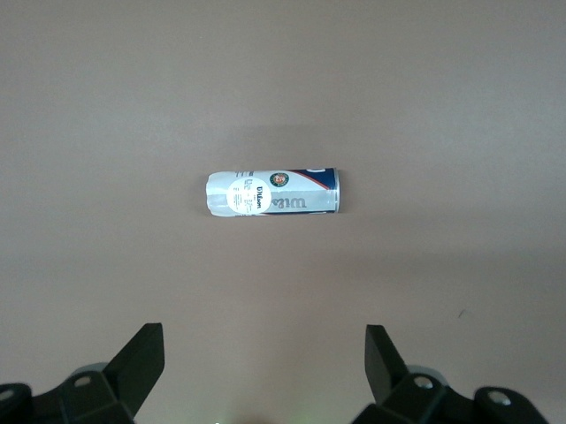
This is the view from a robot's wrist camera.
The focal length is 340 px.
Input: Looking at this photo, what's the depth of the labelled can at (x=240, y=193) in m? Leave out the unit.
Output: 0.541
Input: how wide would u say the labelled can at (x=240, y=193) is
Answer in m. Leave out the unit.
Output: 0.069
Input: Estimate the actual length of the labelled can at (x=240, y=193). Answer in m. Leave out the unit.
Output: 0.208
